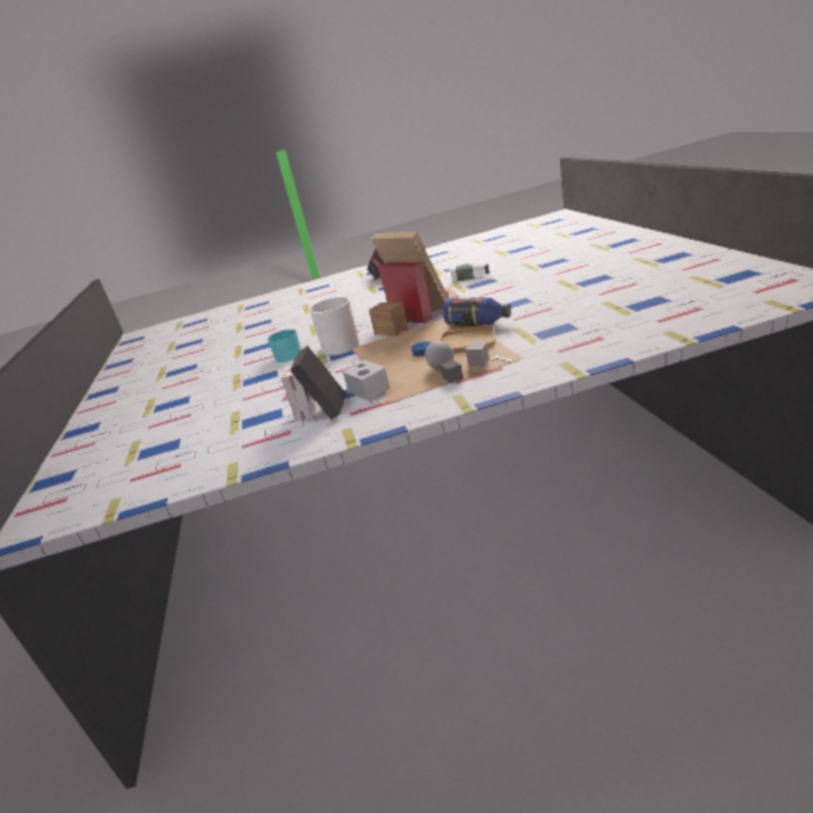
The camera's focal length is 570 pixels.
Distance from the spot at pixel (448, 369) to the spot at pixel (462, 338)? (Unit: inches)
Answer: 7.8
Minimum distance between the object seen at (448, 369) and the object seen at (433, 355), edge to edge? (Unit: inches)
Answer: 0.4
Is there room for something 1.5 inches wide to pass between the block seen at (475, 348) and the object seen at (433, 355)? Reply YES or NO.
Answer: NO
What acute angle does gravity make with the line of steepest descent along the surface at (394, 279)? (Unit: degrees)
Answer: 0
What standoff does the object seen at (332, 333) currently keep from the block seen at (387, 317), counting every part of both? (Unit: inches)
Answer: 1.6
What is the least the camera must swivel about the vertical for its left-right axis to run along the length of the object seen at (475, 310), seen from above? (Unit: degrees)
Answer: 28
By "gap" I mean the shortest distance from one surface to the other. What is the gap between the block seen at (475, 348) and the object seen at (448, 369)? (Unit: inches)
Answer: 1.3
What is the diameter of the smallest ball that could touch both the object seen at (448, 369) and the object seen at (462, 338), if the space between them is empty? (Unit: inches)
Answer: 3.5
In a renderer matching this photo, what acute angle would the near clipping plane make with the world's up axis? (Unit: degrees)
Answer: 28
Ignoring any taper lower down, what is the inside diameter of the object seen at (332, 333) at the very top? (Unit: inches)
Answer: 3.6
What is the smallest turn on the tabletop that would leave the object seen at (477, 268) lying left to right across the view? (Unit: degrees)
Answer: 9
